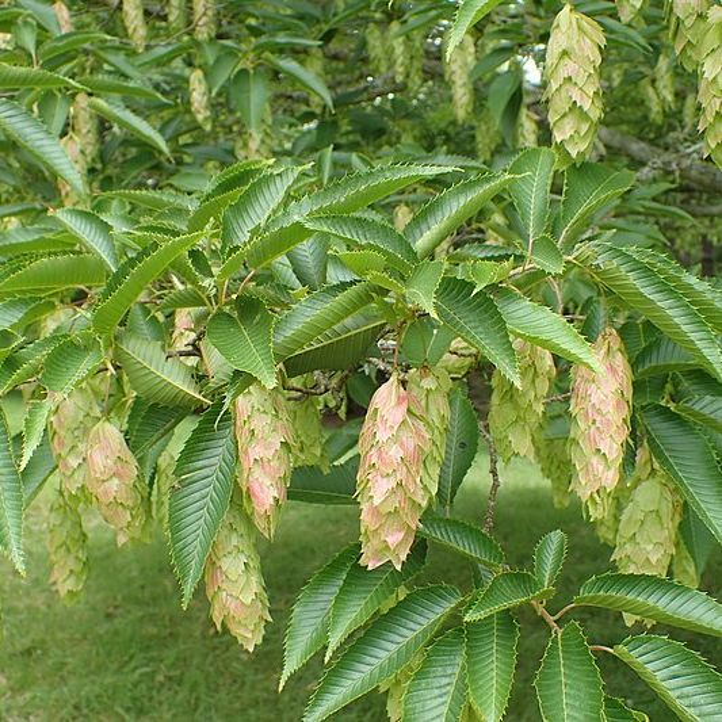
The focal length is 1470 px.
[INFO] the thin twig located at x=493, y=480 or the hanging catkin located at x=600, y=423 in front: the hanging catkin
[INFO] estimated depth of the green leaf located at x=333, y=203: 59.2cm
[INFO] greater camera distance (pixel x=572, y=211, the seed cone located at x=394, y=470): pixel x=572, y=211
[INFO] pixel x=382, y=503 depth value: 54.0cm
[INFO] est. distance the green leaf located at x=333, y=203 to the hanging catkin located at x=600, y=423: 13.9cm
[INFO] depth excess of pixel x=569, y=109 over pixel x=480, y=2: 9.0cm
